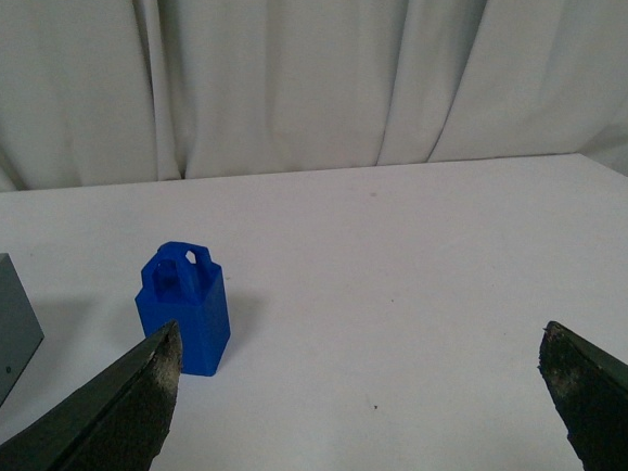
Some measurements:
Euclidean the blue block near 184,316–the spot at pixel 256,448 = 9.4 cm
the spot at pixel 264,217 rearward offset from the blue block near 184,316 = 23.3 cm
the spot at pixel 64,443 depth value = 6.3 cm
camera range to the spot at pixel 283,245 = 46.5 cm
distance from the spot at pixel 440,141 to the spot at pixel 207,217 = 35.8 cm
